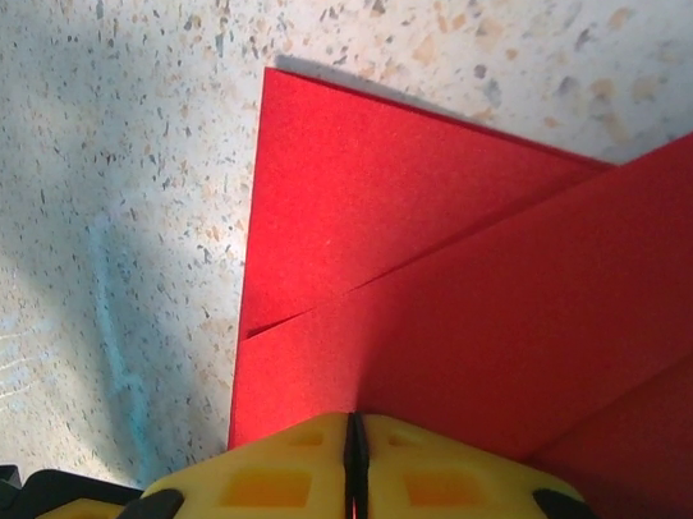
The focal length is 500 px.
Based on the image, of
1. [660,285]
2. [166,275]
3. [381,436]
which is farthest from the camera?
[166,275]

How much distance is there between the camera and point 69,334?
198 mm

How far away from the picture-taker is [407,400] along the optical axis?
82mm

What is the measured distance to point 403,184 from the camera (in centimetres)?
7.4

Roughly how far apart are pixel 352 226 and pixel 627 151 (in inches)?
1.64

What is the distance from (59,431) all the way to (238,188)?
0.196 meters

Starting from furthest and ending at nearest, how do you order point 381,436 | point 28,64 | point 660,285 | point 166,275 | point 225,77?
point 28,64 > point 166,275 > point 225,77 > point 381,436 > point 660,285

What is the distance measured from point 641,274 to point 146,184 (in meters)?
0.117

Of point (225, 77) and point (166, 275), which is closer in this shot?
point (225, 77)

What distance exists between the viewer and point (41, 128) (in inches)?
6.84

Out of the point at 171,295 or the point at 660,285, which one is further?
the point at 171,295

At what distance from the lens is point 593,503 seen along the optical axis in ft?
0.211

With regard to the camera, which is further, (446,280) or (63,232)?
(63,232)

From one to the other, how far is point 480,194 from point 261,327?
0.060 m

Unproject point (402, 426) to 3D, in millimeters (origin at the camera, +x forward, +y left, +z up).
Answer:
(82, -9, -27)

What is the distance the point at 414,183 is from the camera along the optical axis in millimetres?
73

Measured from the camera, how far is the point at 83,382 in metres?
0.198

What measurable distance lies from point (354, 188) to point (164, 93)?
6.4 centimetres

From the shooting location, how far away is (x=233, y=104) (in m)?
0.101

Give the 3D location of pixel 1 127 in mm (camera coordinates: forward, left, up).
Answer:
(203, 141, 54)

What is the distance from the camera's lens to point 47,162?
0.177 metres

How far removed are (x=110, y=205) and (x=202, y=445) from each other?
0.075 meters

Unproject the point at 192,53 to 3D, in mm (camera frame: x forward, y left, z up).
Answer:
(107, 33, 45)
